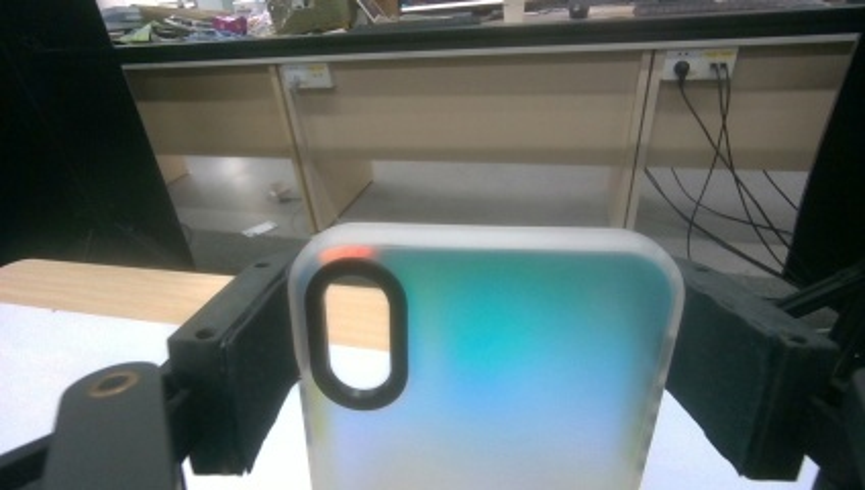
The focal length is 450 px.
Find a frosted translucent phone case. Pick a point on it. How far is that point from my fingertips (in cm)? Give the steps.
Where the fingertips would meet: pixel (467, 271), depth ~ 11.2 cm
Frosted translucent phone case: pixel (541, 311), depth ~ 7.1 cm
Forward = object depth - fingertip depth = 7.1 - 11.2 = -4.1 cm
Right of the fingertips ~ 0.9 cm
Down from the fingertips ~ 0.4 cm
Total distance = sqrt(forward**2 + right**2 + down**2) = sqrt((-4.1)**2 + 0.9**2 + 0.4**2) = 4.2 cm
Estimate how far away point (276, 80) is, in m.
1.495
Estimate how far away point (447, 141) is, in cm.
152.3
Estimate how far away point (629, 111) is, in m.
1.344
